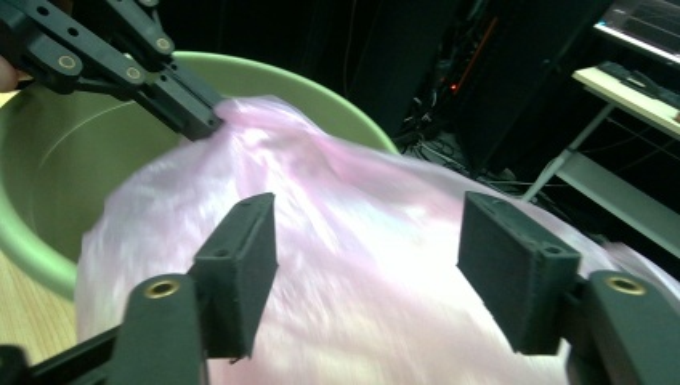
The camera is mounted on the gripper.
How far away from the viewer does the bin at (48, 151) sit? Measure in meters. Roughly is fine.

About 0.19 meters.

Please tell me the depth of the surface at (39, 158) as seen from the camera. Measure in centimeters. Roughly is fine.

About 18 centimeters.

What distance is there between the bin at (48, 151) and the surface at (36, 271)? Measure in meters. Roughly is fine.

About 0.10 meters.

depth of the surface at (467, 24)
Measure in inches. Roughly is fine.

About 66 inches.

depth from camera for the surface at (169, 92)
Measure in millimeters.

About 162 millimeters.

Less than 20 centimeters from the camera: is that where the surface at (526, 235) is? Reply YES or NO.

YES.

